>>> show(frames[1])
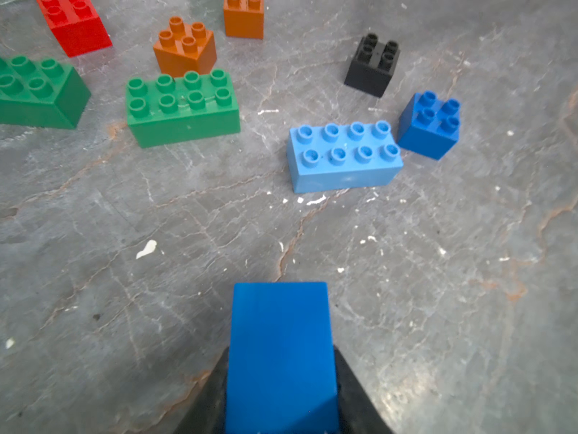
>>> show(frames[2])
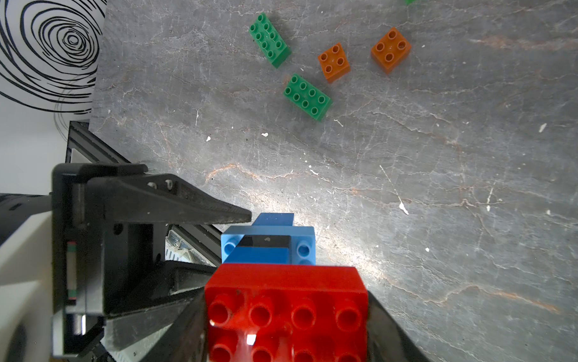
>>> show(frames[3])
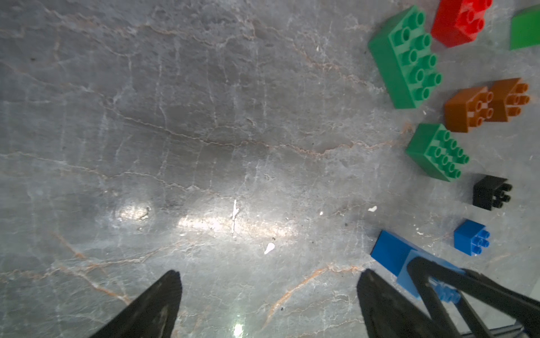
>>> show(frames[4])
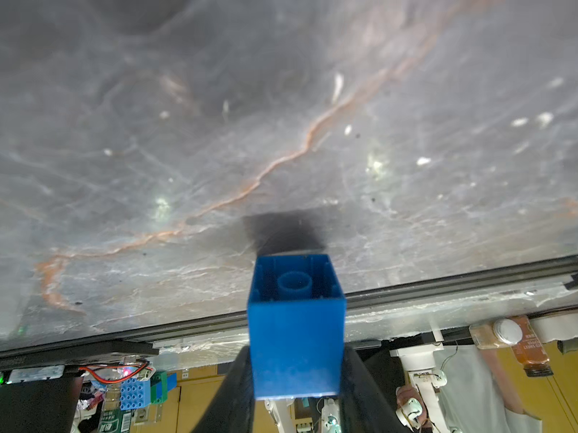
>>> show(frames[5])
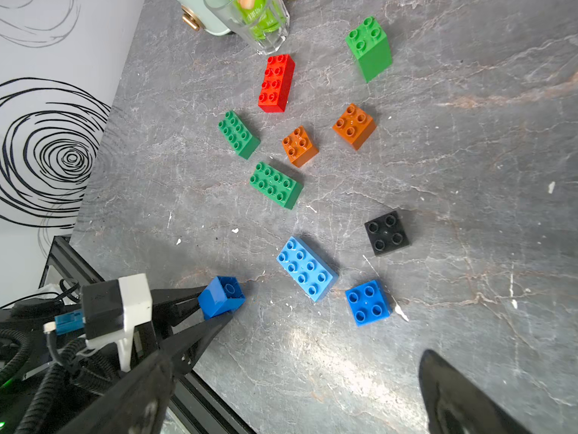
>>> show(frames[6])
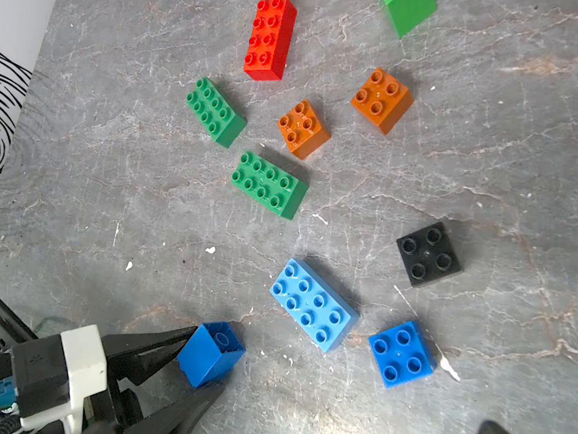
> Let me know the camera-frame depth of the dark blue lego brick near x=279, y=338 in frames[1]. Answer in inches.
Approx. 2.9 in.
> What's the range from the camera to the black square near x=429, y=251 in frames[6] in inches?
Approx. 9.1 in.
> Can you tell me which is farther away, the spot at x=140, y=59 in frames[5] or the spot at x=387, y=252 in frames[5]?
The spot at x=140, y=59 in frames[5].
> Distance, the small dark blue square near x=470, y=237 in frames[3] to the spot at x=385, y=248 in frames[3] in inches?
Approx. 6.1 in.
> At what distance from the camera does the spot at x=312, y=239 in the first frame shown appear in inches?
Approx. 5.5 in.
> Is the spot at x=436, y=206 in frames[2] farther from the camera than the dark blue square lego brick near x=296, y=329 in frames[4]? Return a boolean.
True
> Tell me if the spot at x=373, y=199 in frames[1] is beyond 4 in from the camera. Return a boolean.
True
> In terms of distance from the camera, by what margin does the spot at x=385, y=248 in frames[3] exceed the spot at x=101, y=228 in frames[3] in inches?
Approx. 3.3 in.
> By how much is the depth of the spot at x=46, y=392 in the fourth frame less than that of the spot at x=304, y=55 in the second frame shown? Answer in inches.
3.3 in.
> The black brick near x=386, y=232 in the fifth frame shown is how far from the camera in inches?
Approx. 9.1 in.
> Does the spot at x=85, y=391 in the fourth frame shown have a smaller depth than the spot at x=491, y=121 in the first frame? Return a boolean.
False
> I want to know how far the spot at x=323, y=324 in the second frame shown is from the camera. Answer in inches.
Approx. 3.2 in.
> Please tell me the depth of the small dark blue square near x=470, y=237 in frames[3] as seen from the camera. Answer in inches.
Approx. 9.9 in.
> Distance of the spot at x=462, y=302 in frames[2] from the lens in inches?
Approx. 10.5 in.
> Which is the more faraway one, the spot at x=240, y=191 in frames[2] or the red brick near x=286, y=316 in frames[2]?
The spot at x=240, y=191 in frames[2].
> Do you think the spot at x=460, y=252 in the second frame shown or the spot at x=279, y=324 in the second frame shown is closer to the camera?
The spot at x=279, y=324 in the second frame shown.
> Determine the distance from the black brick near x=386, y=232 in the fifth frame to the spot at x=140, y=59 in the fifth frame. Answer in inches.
Approx. 24.5 in.
